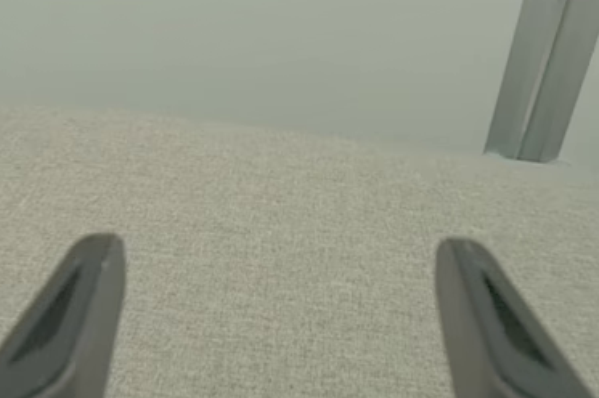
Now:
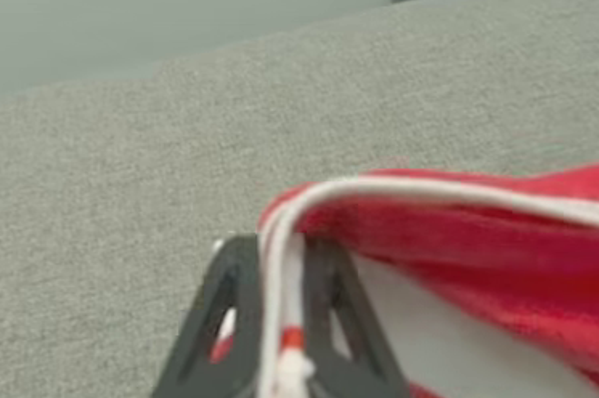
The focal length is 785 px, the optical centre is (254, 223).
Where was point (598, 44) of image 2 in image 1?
[582, 202]
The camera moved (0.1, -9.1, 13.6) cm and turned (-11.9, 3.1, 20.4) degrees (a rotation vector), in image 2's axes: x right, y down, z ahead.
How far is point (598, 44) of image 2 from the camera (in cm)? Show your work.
Same point in image 1: (582, 202)
Lens distortion: small
Without the rotation = (582, 202) rotated by (11.9, -3.1, -20.4) degrees = (489, -69)
Parallax in y = -69 − 44 = -113 px
Pixels from centre = -69 − 223 = -292 px
Depth = (focal length × move down − pixels from centre × move ahead) ÷ parallax = (785 × (-9.1) − (-292) × 13.6) ÷ (-113) = (-7143.5 − (-3971.2)) ÷ (-113) = -3172.3 ÷ (-113) = 28.1 cm
